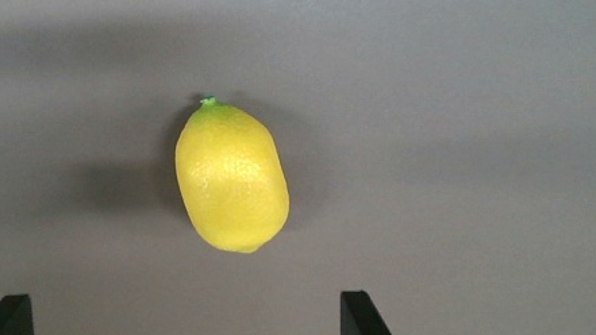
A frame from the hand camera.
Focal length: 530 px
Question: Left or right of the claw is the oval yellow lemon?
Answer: Compared with the jaws, the oval yellow lemon is off to the right.

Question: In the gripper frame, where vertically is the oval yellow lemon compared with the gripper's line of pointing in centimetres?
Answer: Viewed through the wrist-mounted camera, the oval yellow lemon is displaced vertically from the gripper's boresight by 1.2 centimetres up.

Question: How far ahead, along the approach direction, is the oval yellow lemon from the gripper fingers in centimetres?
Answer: In the gripper's forward direction, the gap from the tips to the oval yellow lemon measures 11.3 centimetres.

